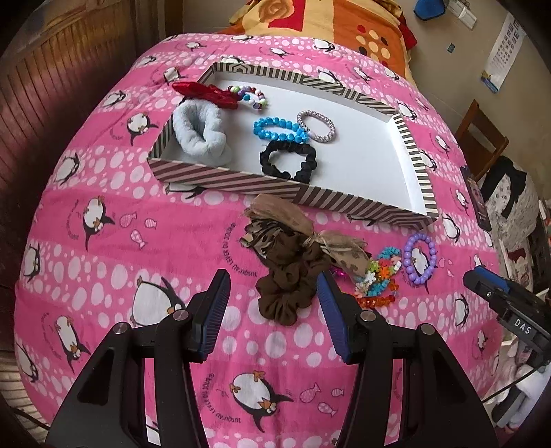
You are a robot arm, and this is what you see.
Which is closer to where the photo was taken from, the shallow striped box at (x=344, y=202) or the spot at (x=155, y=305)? The spot at (x=155, y=305).
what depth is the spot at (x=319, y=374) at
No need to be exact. 15cm.
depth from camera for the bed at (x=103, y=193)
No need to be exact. 18cm.
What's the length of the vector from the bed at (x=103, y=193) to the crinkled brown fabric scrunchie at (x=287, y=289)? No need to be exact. 22cm.
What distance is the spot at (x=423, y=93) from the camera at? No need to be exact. 63cm.
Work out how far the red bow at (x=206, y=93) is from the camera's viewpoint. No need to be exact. 19cm.
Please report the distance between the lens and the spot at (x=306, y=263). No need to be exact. 18cm.
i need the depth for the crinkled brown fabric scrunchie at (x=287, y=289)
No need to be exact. 16cm.
